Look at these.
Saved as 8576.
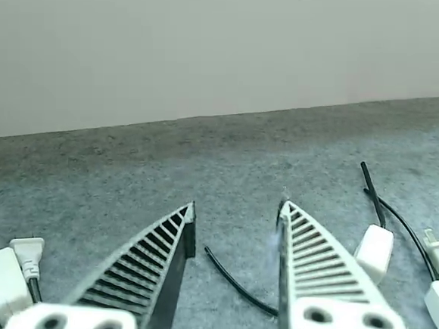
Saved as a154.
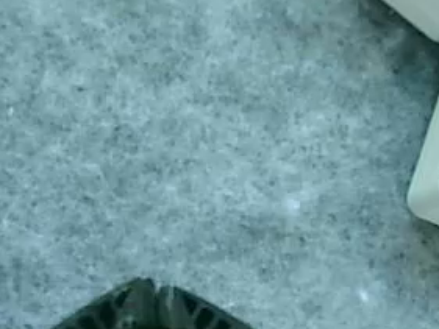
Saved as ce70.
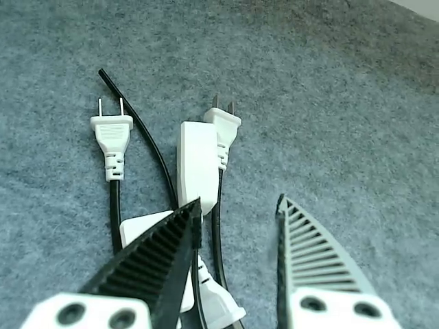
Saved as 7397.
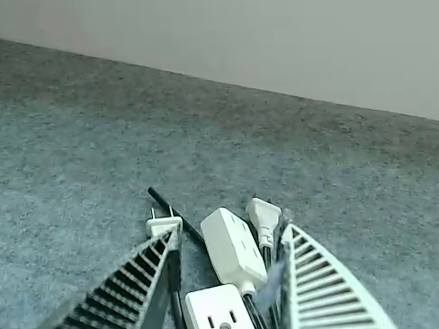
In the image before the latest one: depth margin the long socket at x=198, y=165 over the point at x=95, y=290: 87 mm
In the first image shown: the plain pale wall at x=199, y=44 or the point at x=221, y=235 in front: the point at x=221, y=235
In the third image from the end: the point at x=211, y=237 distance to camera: 142 mm
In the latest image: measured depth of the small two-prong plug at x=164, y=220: 252 mm
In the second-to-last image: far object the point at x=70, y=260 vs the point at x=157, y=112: the point at x=157, y=112
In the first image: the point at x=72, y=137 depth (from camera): 426 mm
